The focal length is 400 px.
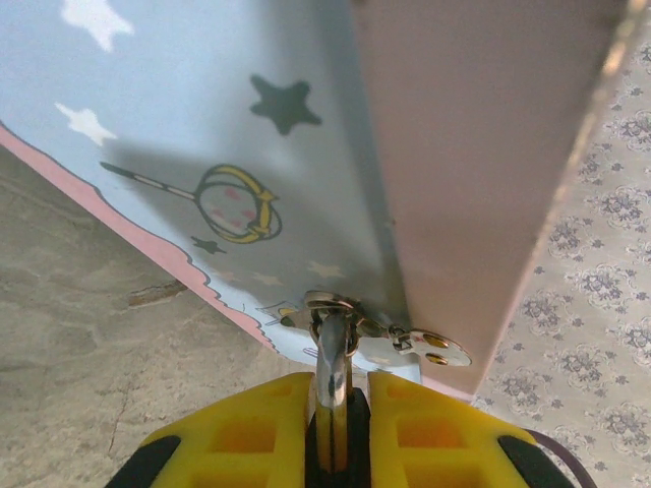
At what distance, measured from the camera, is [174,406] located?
135 millimetres

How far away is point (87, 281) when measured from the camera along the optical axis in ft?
0.308

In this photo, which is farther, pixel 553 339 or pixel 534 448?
pixel 553 339

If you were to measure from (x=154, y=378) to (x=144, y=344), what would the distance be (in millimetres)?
14

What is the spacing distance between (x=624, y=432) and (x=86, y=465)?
63.2cm

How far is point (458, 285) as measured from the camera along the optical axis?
0.223 ft

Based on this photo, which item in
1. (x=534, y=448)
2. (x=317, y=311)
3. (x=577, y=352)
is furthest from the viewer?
(x=577, y=352)

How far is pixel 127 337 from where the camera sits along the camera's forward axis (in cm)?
10.9

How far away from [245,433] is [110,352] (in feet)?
0.180

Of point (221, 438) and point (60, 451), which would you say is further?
point (60, 451)

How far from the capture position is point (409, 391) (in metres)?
0.079

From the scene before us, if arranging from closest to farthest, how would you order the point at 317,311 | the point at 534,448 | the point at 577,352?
the point at 534,448
the point at 317,311
the point at 577,352

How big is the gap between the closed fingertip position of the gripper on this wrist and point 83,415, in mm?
66

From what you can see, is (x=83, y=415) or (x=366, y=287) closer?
(x=366, y=287)

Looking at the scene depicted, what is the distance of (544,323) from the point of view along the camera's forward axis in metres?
0.565

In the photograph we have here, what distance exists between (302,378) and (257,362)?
0.102m

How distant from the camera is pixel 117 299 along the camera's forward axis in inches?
4.06

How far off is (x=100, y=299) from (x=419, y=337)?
0.255 ft

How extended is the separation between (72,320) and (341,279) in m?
0.066

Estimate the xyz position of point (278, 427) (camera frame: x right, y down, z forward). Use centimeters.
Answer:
(-0.9, 3.1, 6.8)

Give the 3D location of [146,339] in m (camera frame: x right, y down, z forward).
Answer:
(-0.054, 0.028, 0.116)

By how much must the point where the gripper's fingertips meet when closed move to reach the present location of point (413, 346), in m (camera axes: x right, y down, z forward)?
(0.018, -0.011, 0.001)

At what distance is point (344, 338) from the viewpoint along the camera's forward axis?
76mm

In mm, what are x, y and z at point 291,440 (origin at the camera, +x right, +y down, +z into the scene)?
(-6, 31, 63)

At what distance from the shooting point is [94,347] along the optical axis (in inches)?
3.93

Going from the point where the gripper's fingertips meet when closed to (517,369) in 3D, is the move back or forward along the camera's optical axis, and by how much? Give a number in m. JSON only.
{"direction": "forward", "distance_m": 0.473}

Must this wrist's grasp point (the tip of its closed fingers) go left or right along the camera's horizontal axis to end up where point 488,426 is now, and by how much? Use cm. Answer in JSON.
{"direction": "right", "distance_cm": 2.5}
